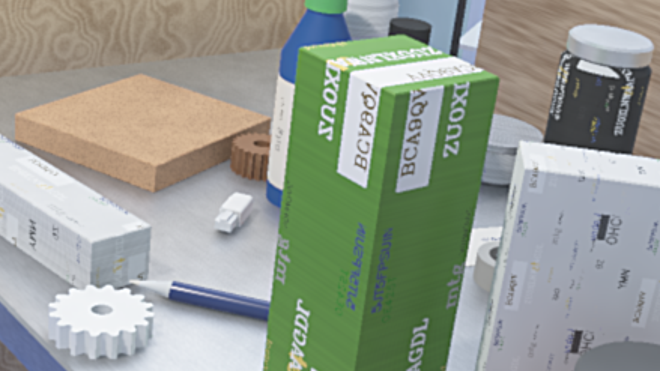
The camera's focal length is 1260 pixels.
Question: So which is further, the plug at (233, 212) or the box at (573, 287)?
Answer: plug

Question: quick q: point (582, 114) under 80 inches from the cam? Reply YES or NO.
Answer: YES

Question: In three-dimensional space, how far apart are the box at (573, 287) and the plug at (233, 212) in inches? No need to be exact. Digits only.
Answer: 13

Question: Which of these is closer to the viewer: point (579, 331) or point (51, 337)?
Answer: point (579, 331)

